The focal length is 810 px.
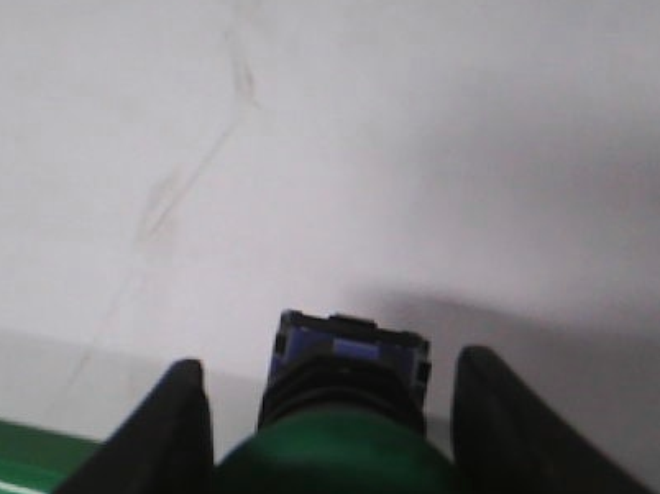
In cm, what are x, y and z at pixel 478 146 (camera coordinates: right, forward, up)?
(3.8, 20.5, 2.5)

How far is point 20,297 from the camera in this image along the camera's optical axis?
0.730ft

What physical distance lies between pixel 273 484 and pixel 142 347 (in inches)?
5.03

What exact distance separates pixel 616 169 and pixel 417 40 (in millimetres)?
59

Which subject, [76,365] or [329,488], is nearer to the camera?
[329,488]

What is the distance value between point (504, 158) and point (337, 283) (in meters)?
0.05

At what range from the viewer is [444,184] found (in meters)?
0.21

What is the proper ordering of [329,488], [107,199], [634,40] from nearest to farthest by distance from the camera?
[329,488] < [634,40] < [107,199]

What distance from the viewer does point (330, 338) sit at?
133 millimetres

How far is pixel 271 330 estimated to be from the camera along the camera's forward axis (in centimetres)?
21.5

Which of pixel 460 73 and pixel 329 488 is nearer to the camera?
pixel 329 488

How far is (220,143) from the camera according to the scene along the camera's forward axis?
214 mm

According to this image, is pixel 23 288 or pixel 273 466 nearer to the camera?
pixel 273 466

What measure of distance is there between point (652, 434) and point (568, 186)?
0.06 m

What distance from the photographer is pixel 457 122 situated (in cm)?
20.5

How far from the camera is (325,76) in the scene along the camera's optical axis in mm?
209

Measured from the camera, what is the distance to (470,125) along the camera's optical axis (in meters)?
0.20

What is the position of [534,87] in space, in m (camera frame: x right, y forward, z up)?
(0.051, 0.202, 0.040)

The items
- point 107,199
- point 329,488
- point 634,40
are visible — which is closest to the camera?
point 329,488

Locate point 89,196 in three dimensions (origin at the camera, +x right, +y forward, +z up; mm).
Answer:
(-65, 220, 14)

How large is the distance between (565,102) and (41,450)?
0.16 meters

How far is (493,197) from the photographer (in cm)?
20.5

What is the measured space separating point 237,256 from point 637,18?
4.63 inches
